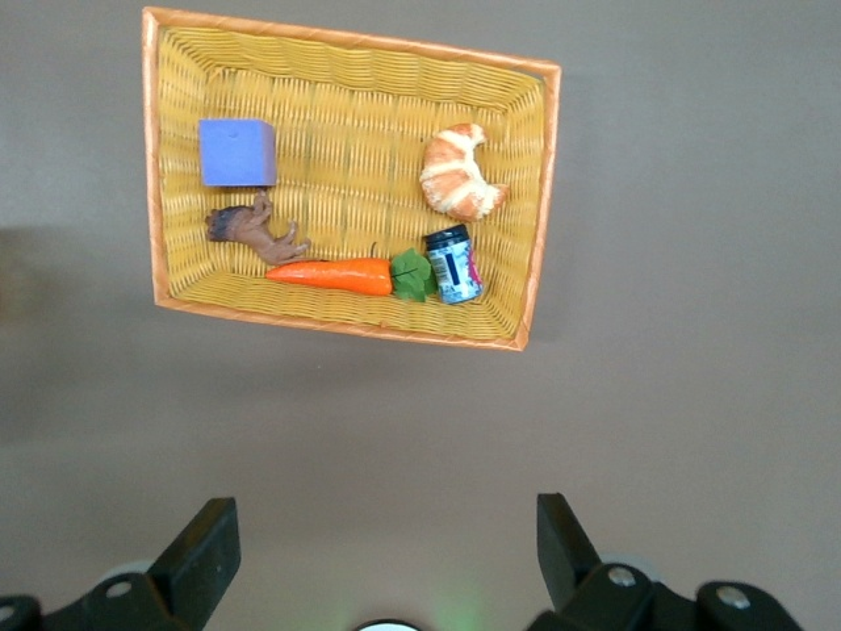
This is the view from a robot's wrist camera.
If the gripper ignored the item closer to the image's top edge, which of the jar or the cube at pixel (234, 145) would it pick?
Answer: the jar
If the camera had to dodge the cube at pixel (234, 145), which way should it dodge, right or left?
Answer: right
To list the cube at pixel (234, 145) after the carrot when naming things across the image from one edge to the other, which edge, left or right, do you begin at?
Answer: right
